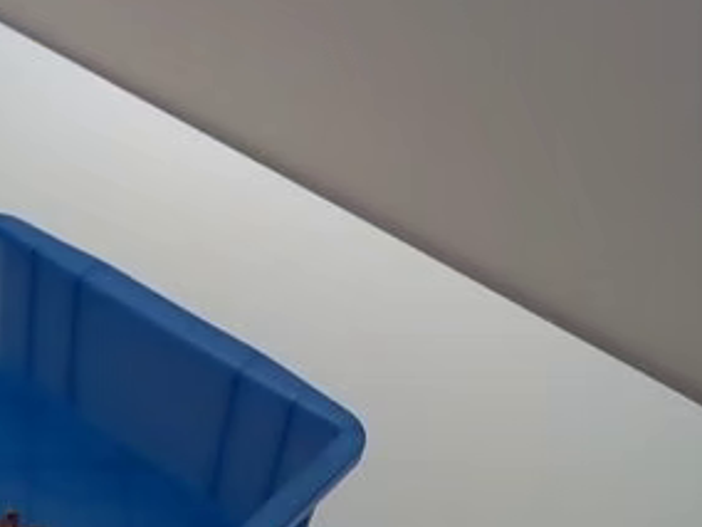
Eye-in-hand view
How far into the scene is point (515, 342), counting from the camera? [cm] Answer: ~52.3 cm
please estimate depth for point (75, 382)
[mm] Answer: ~381 mm
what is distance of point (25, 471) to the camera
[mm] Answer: ~359 mm
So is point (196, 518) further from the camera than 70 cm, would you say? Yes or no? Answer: No
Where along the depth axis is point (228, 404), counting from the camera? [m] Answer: ~0.345 m
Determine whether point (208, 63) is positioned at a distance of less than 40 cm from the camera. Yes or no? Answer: No
